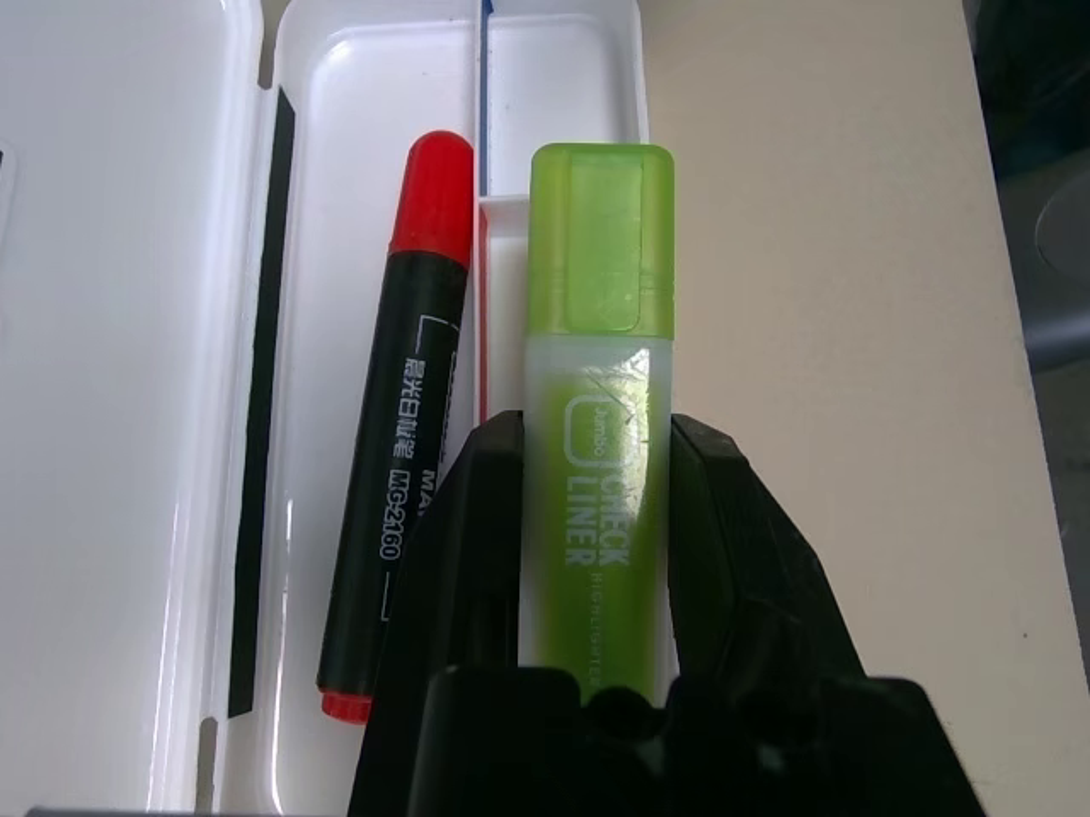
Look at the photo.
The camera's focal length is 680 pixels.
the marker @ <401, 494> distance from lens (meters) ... 0.132
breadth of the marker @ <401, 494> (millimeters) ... 18
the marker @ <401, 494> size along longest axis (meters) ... 0.126
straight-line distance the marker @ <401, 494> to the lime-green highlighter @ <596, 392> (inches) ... 1.9
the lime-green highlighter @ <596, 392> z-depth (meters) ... 0.108
